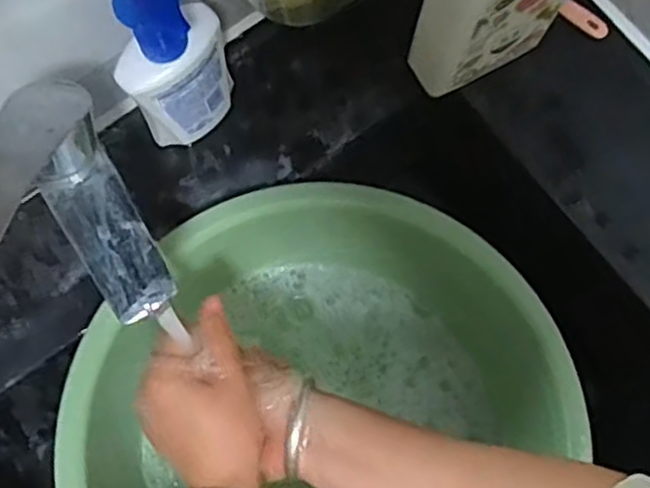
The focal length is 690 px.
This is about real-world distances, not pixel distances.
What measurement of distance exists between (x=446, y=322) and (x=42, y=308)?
1.040 ft

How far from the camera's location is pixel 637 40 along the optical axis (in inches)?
21.20

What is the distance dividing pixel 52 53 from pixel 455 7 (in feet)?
0.843

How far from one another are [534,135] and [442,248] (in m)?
0.111

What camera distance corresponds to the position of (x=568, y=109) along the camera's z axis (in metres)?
0.529

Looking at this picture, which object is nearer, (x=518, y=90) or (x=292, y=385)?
(x=292, y=385)

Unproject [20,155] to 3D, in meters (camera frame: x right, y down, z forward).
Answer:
(-0.151, -0.044, 0.335)

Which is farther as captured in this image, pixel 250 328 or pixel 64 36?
pixel 250 328

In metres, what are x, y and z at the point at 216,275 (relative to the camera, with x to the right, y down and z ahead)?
(-0.093, 0.026, 0.586)

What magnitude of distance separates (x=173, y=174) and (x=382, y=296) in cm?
20.2

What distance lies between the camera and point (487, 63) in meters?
0.517

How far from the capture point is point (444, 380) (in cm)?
57.2

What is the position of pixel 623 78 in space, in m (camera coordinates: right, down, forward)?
(0.229, -0.129, 0.538)

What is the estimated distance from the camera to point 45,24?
40.1cm

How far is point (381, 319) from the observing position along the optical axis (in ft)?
1.916

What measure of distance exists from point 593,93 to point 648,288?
0.494 ft

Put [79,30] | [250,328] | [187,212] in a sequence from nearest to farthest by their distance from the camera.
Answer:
[79,30]
[187,212]
[250,328]

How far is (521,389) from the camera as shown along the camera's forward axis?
523 mm

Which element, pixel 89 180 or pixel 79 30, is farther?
pixel 79 30

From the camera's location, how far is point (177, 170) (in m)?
0.524

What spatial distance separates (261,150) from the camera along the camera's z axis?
20.78 inches

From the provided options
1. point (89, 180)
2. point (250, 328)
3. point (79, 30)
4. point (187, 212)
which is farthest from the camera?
point (250, 328)

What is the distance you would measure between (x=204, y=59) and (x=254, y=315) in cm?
23.1
